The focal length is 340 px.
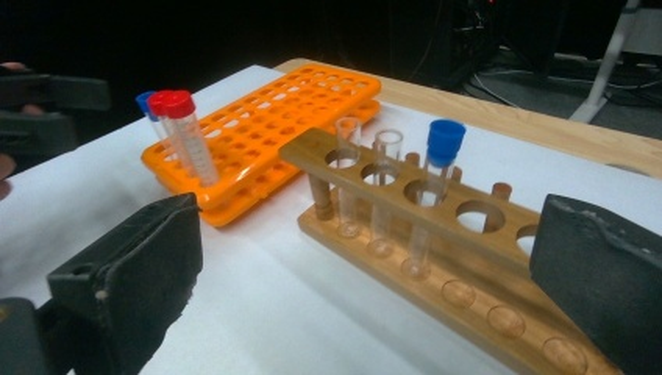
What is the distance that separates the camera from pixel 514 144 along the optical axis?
1.114 ft

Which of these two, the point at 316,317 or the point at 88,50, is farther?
the point at 88,50

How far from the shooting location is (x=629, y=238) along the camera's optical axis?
6.4cm

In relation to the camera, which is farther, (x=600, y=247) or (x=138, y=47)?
(x=138, y=47)

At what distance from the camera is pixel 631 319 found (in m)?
0.063

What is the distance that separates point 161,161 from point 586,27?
2.149 metres

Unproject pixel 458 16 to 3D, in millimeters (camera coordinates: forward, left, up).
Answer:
(1568, -594, 793)

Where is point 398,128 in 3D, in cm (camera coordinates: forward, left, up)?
(38.9, -7.8, 6.6)

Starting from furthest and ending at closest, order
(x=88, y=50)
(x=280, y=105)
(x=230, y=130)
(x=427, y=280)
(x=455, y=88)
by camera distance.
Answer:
1. (x=455, y=88)
2. (x=88, y=50)
3. (x=280, y=105)
4. (x=230, y=130)
5. (x=427, y=280)

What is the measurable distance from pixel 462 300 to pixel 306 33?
1620 millimetres

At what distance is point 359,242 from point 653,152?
316mm

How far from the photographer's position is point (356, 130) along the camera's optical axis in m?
0.199

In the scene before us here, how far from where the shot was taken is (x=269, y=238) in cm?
29.0

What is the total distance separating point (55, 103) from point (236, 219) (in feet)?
0.576

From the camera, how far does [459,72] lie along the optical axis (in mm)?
1671

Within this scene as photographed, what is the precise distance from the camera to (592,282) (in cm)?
7.0

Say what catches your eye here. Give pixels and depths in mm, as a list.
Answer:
- blue-capped tube (436,180): 172 mm

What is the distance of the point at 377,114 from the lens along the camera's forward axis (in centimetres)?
41.8
